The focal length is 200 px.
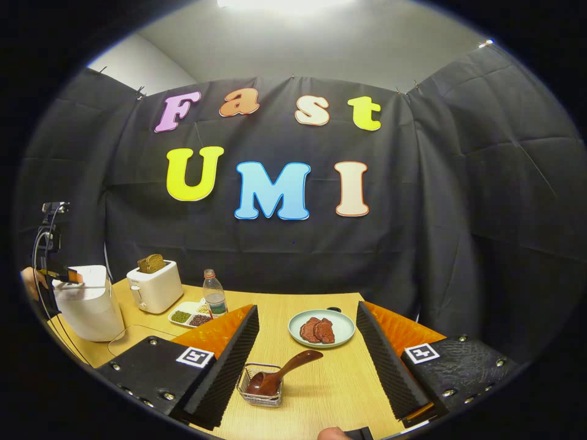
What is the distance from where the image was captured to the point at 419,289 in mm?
736

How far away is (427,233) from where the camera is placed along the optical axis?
29.44 inches

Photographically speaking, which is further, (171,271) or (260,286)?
(260,286)

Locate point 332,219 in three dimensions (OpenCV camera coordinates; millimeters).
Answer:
(182, -5, 912)

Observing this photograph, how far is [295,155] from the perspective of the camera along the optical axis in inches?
36.18

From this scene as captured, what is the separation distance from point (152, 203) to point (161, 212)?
90mm

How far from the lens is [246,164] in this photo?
3.011ft

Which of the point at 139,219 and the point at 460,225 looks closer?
the point at 460,225

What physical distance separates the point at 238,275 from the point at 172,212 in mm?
512

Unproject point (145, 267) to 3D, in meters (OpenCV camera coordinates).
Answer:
(-0.537, 0.189, 0.547)

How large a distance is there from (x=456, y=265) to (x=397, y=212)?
0.426 meters

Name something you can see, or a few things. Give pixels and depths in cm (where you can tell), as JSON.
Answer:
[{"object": "cooker", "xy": [88, 306]}, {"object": "wooden table", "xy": [334, 392]}, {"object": "small wire chopstick holder", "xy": [260, 392]}, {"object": "wooden spoon", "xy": [286, 369], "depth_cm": 23.1}]

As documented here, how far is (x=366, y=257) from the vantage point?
0.901 metres

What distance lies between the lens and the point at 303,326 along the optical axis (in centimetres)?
51.6

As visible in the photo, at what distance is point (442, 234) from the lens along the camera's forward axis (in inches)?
27.00

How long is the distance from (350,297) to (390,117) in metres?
1.088

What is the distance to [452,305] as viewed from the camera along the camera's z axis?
53.3 cm
